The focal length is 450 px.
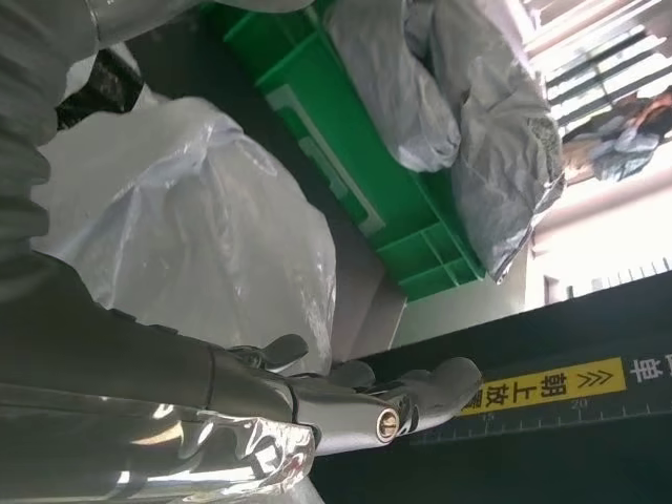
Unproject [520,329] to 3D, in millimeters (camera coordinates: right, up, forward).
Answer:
(112, -47, 269)

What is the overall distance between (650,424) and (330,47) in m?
0.346

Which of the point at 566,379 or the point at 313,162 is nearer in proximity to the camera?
the point at 566,379

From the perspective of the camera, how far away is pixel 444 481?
0.725 feet

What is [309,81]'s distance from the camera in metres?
0.412

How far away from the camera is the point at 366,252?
1.515 ft

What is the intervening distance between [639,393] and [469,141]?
24.8cm

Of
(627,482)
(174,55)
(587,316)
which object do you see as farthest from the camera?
(174,55)

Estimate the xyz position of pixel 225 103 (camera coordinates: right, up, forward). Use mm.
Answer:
(-93, 125, 386)

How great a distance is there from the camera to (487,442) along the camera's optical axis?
222 millimetres

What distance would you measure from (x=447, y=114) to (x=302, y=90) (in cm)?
13.5

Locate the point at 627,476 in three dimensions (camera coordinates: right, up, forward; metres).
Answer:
(0.116, -0.089, 0.172)

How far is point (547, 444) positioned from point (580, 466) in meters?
0.018

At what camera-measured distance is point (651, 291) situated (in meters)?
0.232

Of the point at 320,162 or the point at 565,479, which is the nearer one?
the point at 565,479

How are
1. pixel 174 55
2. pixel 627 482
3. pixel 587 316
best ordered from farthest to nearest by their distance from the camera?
pixel 174 55, pixel 587 316, pixel 627 482

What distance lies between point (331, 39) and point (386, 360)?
268 millimetres

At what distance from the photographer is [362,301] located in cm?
42.1

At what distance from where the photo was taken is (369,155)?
42.8cm

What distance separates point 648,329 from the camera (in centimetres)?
21.6

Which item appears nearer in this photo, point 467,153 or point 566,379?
point 566,379

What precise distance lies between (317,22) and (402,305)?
0.911 ft

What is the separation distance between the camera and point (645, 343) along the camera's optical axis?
211mm
